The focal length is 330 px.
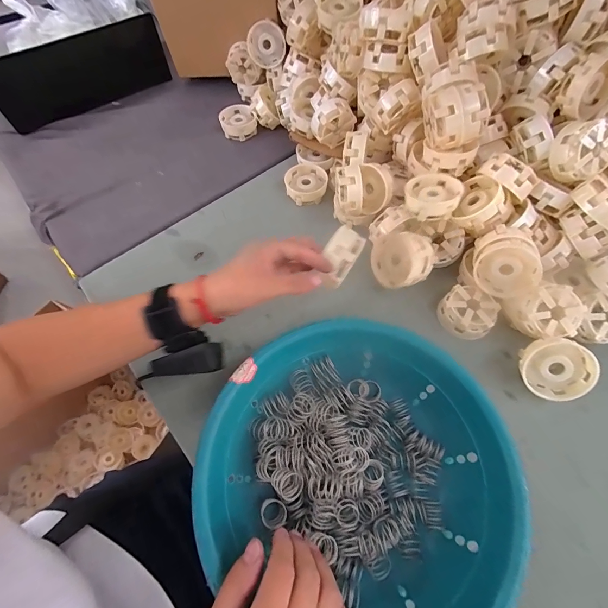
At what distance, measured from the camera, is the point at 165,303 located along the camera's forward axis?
307 millimetres

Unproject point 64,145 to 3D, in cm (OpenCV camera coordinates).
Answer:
(-45.1, -30.0, 62.2)

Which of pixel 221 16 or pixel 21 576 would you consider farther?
pixel 221 16

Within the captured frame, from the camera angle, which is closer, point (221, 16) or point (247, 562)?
point (247, 562)

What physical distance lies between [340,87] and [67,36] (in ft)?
1.67

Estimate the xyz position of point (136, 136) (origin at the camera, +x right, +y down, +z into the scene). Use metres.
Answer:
(-0.314, -0.314, 0.618)

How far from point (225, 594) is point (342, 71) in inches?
23.70

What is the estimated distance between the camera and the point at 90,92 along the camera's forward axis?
0.68m

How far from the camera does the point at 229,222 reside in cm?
52.4

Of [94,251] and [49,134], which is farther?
[49,134]

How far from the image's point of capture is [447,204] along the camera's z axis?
0.40 metres

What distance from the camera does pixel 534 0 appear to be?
1.244 feet

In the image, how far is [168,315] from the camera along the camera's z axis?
0.31 m

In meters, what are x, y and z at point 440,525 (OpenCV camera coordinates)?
(0.130, 0.211, 0.315)

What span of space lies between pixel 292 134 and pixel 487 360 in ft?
1.43

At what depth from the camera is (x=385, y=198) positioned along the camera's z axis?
17.52 inches

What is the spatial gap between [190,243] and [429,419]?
1.332ft

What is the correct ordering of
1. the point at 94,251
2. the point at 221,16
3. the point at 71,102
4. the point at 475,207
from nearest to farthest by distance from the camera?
the point at 475,207
the point at 94,251
the point at 221,16
the point at 71,102

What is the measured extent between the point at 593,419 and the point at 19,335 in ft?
1.91

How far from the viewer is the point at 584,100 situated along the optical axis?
0.41m

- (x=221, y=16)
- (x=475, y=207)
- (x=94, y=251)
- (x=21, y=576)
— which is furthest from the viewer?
(x=221, y=16)

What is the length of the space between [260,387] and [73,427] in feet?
3.17

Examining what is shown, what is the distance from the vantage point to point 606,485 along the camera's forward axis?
13.58 inches
